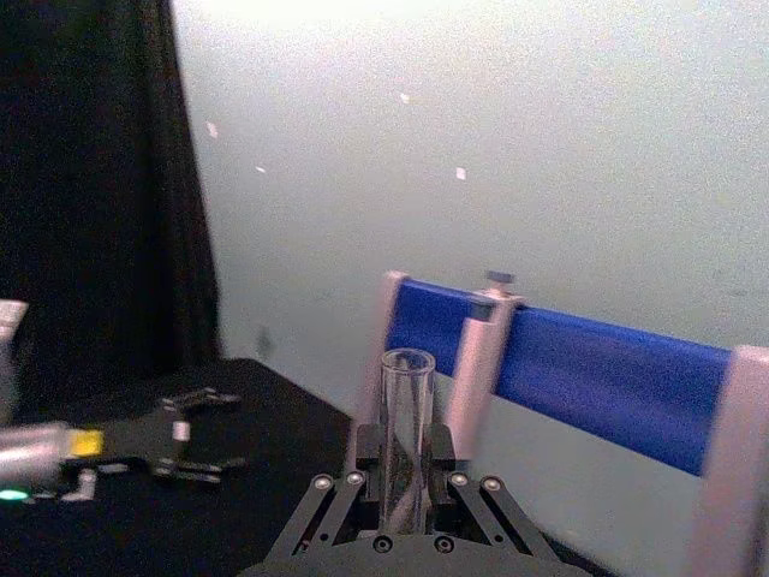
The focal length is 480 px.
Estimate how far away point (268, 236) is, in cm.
82.1
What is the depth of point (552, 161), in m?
0.412
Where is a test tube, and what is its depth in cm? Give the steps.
Position in the image: (401, 463)
Opposite edges: (382, 440), (428, 442)
Size in the image = sqrt((428 - 382)^2 + (442 - 440)^2) = 46 px
Actual size ≈ 1.4 cm
Distance from the camera = focal length * actual size / size in the image = 480 * 1.4 / 46 = 14.6 cm
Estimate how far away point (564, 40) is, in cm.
38.5
